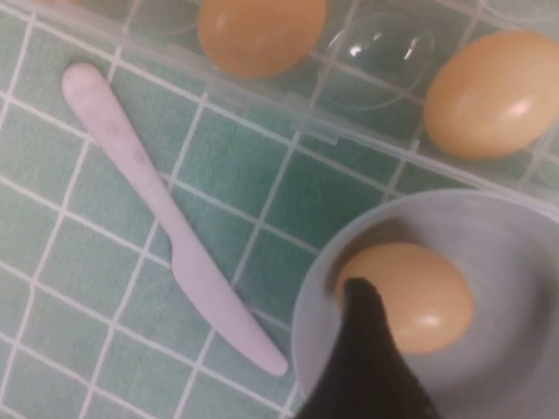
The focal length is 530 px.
> What's the distance to the spot at <137, 344> from the camera position? Tell me briefly.
Roughly 0.271 metres.
> What's the range from the camera to the bowl at <515, 261>? Tell me briefly.
Somewhere near 0.225 metres.
> For this image, determine the depth of the egg at <428, 296>. Tell me briefly.
Estimated at 0.203 metres.
